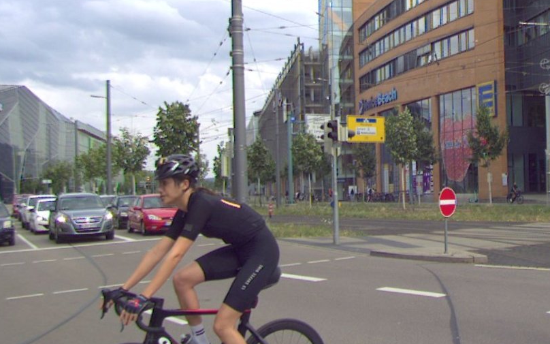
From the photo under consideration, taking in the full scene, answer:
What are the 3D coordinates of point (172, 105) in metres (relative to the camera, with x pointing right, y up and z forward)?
(-4.79, 3.09, 34.09)

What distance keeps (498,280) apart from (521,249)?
234 inches

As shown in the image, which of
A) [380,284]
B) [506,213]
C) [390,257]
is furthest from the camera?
[506,213]

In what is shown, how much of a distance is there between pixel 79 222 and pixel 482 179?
43.7 meters

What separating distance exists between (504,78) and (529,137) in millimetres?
6594

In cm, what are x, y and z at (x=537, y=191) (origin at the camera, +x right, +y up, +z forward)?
(2297, -161, 5635)

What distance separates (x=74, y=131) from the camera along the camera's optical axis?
8028 cm

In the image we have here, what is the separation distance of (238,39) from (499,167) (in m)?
38.3

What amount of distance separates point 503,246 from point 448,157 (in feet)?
162

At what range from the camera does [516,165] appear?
58.5 meters

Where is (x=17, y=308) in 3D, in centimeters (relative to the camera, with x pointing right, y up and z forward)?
(-350, -184, 1002)

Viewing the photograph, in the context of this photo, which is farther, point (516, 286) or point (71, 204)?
point (71, 204)

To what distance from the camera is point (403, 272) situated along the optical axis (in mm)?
11361

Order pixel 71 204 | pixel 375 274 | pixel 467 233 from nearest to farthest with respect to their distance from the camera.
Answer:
pixel 375 274 → pixel 467 233 → pixel 71 204

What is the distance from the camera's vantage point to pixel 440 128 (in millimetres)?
65583

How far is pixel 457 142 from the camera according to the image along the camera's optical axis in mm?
62897

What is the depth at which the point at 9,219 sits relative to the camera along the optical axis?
77.5ft

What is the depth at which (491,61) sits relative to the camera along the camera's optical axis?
57353mm

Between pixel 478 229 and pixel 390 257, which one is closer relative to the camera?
pixel 390 257

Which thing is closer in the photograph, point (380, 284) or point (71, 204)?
point (380, 284)

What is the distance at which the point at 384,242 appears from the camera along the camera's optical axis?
18004mm

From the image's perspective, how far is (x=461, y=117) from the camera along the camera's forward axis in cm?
6218

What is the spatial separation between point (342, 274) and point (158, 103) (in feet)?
80.2
